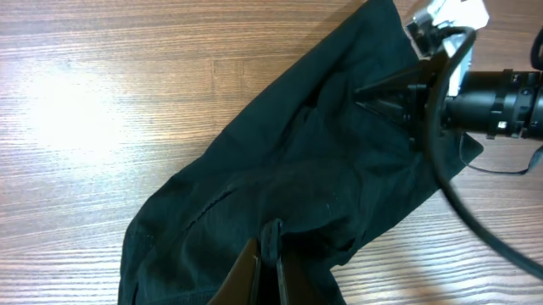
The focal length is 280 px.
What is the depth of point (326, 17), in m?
0.36
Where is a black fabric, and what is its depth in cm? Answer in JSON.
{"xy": [310, 164], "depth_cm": 35.4}
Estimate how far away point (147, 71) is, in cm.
33.1
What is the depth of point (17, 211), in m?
0.31
